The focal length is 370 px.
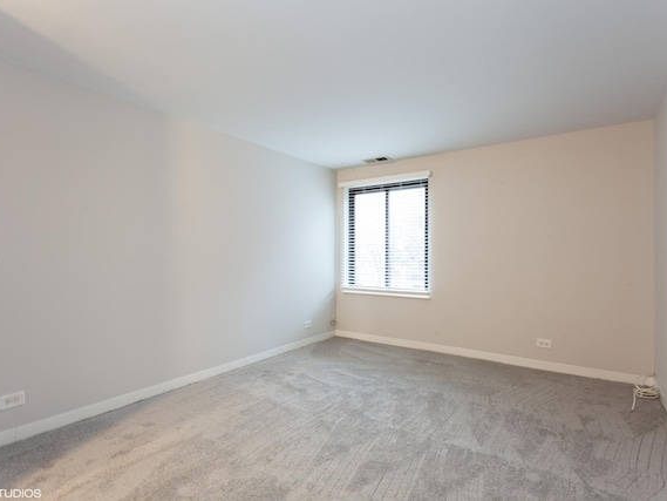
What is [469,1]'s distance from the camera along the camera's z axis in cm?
195

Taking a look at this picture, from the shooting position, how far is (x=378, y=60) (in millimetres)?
2526

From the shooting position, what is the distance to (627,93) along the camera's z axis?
121 inches

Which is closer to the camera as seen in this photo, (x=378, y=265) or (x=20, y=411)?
(x=20, y=411)

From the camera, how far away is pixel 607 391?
3503 millimetres

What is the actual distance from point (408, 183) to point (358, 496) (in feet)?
13.0

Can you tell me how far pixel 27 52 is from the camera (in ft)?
7.74

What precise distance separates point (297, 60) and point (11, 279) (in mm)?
2429

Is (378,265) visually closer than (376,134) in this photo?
No

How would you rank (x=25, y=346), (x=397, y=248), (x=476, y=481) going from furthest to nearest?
(x=397, y=248), (x=25, y=346), (x=476, y=481)

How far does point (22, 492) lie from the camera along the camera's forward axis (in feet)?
6.31

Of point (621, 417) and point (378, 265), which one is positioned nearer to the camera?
point (621, 417)

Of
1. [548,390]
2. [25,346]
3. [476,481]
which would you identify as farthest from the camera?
[548,390]

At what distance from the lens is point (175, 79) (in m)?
2.75

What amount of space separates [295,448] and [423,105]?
2.88 meters

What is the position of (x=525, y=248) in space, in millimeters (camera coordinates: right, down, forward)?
(2170, -27, 4283)

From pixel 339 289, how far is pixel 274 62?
3697 mm

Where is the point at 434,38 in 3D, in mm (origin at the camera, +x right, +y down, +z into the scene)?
(607, -1281, 2270)

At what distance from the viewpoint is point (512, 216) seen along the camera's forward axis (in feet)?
14.3

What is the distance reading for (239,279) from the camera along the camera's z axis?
163 inches

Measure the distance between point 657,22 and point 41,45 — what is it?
3.65 m

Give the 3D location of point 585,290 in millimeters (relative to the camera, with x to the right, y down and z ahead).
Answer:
(2618, 415, 3959)

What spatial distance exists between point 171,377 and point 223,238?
1446mm
